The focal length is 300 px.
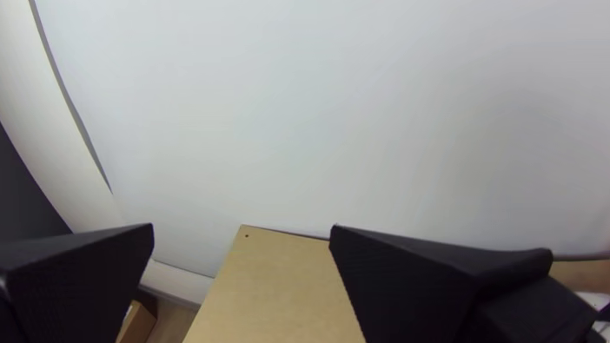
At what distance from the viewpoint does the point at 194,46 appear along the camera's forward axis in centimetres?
39.5

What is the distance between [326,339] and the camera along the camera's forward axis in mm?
462

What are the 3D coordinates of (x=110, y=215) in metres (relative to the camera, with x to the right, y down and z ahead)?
(-0.624, 0.157, 0.828)

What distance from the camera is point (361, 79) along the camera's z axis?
0.390m

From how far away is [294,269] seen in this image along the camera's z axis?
0.570 metres

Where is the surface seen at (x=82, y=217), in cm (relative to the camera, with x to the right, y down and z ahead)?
(-84.7, 19.7, 92.1)

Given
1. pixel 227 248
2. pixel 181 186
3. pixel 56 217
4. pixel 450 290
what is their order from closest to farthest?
pixel 450 290 → pixel 181 186 → pixel 227 248 → pixel 56 217

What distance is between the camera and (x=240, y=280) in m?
0.549

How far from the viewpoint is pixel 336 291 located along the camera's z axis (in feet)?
1.752

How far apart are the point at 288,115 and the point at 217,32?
163 millimetres

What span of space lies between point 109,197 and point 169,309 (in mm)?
916

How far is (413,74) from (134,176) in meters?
0.638

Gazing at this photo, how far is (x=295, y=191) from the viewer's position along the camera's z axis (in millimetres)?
558

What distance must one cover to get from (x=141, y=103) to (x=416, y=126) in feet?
1.560

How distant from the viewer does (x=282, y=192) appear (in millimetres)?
565

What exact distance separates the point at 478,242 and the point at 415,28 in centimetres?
46.5

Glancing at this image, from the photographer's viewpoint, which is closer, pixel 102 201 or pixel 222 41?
pixel 222 41

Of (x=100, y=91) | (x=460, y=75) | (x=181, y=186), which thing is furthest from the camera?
(x=181, y=186)

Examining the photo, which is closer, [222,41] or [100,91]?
[222,41]

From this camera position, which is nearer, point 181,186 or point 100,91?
point 100,91

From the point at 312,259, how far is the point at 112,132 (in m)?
0.508

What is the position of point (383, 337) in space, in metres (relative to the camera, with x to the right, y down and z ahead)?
(0.025, 0.048, 0.076)

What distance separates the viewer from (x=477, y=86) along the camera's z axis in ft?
1.175
